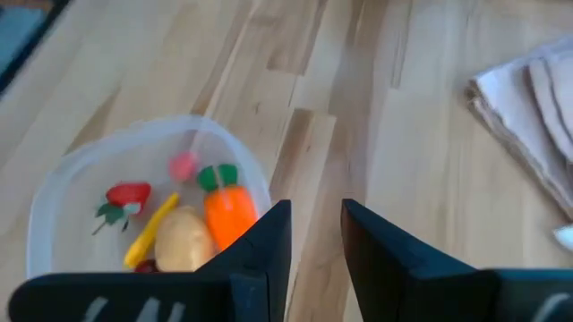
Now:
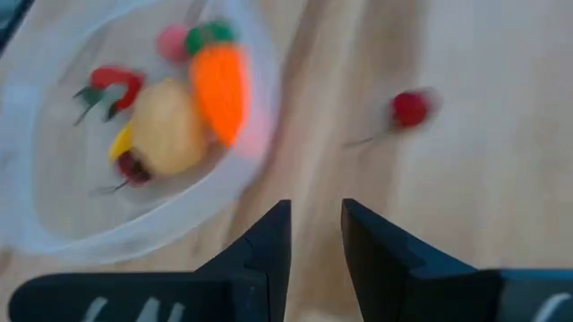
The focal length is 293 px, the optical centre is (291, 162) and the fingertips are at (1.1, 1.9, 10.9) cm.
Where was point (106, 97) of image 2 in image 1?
[124, 212]
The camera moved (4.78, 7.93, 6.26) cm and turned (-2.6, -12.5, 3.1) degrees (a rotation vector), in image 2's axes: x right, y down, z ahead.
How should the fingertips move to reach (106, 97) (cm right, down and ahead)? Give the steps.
Same point in image 1: (124, 212)
Lens distortion: small
Without the rotation = (124, 212) rotated by (2.6, 12.5, -3.1) degrees = (203, 201)
Parallax in y = 201 - 97 = 104 px
Pixels from centre = 201 - 162 = 39 px
Depth = (focal length × move down - pixels from centre × move ahead) / parallax = (293 × 7.93 - 39 × 6.26) / 104 = (2323.49 - 244.14) / 104 = 2079.35 / 104 = 20.0 cm
Right of the camera ≈ -12.8 cm
Down from the camera ≈ -4.5 cm
Offset = (right, down, depth) - fingertips = (-12.8, -4.5, 20.0) - (1.1, 1.9, 10.9) = (-13.9, -6.4, 9.1) cm
Between the fingers? no
